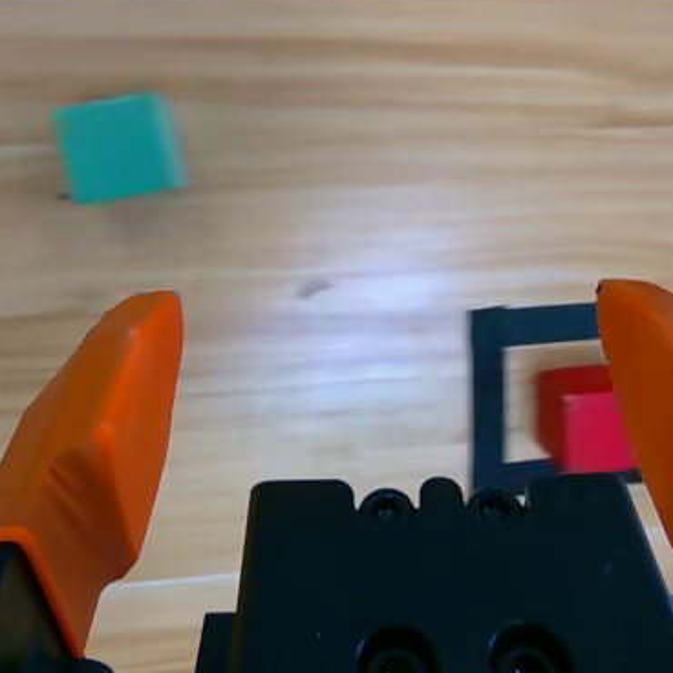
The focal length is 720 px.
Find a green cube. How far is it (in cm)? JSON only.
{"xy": [119, 143], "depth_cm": 28.9}
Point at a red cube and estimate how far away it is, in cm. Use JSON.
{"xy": [582, 436], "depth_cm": 33.5}
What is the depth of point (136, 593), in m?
0.362
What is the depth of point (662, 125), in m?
0.359
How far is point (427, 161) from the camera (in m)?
0.348
